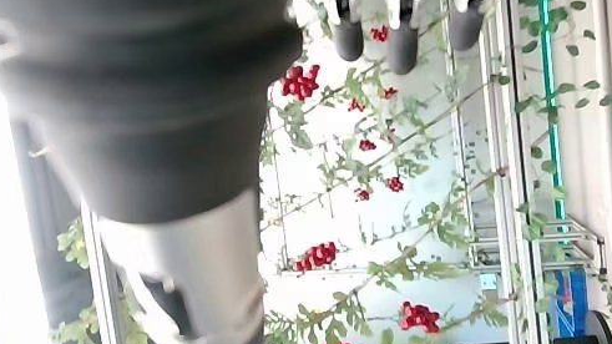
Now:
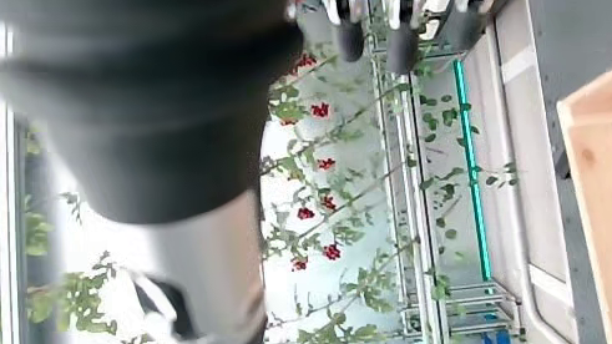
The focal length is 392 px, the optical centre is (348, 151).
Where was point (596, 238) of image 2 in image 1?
out of view
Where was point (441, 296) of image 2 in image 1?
[536, 235]
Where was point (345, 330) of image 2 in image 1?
[418, 264]
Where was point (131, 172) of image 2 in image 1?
on the gripper
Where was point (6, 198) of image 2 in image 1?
hidden
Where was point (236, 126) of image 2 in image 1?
on the gripper
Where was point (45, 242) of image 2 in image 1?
hidden
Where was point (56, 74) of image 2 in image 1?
on the gripper
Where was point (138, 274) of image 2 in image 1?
on the gripper
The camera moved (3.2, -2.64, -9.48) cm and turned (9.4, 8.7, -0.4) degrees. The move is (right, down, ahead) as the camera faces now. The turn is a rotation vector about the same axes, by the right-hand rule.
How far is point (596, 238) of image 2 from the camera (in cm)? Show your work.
In image 1: out of view, so can't triangulate
Estimated depth: about 31.7 cm
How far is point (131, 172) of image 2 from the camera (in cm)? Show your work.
In image 1: it moves with the camera, so can't triangulate
Estimated depth: about 6.8 cm
